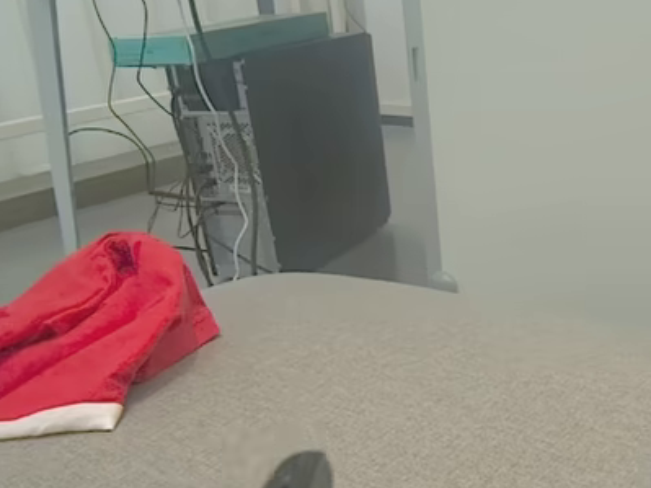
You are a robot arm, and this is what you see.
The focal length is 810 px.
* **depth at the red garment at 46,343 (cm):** 52.2
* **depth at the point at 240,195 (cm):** 178.6
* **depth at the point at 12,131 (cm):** 279.9
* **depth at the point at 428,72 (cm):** 95.4
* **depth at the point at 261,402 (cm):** 45.1
